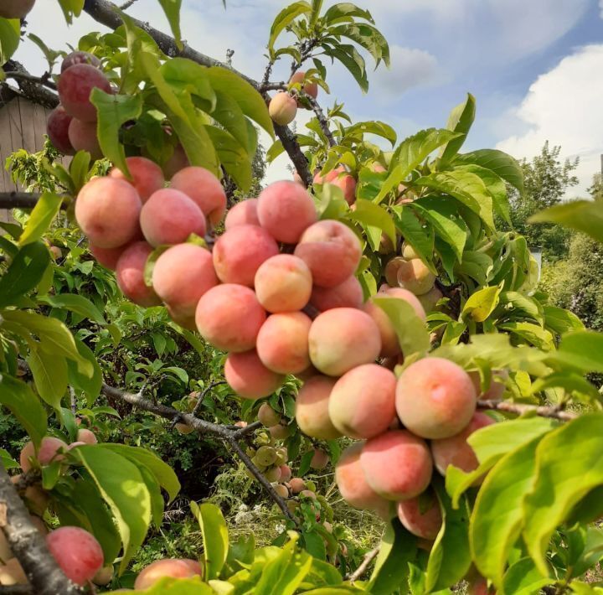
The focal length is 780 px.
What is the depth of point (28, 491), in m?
0.537
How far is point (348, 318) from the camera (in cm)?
40.4
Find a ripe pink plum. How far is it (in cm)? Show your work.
Position in the image: (435, 398)
Endpoints: (413, 364), (457, 433)
Apparent size = sqrt((457 - 413)^2 + (433 - 364)^2) = 82 px
True size: about 4.1 cm
Depth = focal length * true size / apparent size = 780 * 4.1 / 82 = 39.0 cm
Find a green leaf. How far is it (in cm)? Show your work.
Position in the image: (501, 509)
Endpoints: (482, 573), (533, 439)
Apparent size = sqrt((533 - 482)^2 + (573 - 439)^2) = 143 px
True size: about 6.6 cm
Depth = focal length * true size / apparent size = 780 * 6.6 / 143 = 36.0 cm
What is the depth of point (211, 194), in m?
0.469
